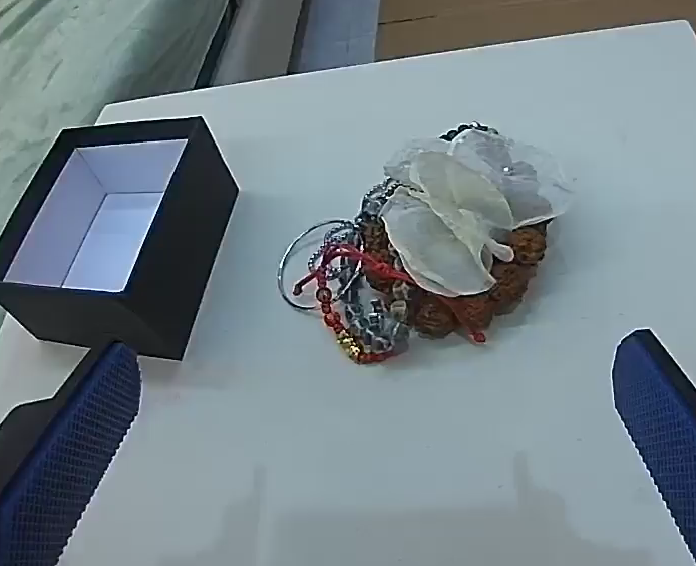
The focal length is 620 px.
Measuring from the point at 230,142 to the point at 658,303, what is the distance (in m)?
0.279

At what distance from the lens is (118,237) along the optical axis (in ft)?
1.197

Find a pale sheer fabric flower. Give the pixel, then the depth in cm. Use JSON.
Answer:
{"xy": [460, 220], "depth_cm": 25.5}

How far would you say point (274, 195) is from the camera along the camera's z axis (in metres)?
0.356

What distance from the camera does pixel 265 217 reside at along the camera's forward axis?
349mm

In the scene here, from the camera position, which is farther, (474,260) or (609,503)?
(474,260)

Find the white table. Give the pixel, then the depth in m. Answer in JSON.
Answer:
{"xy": [470, 531], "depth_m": 0.225}

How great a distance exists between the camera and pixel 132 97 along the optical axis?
1.722ft

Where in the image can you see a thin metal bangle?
(308, 264)

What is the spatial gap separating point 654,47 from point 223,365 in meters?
0.318

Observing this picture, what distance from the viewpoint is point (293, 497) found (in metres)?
0.252

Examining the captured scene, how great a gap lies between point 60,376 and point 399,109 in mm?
257

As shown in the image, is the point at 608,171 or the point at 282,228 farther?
the point at 282,228

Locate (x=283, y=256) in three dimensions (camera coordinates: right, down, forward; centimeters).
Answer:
(-3.4, -1.4, 32.5)

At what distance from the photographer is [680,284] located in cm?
25.3

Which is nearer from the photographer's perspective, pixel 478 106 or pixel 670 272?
pixel 670 272

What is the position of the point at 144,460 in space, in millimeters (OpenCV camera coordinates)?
(-96, 88, 277)

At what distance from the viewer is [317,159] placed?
36.4cm

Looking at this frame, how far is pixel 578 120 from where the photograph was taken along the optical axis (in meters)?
0.324

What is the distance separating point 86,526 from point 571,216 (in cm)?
28.1
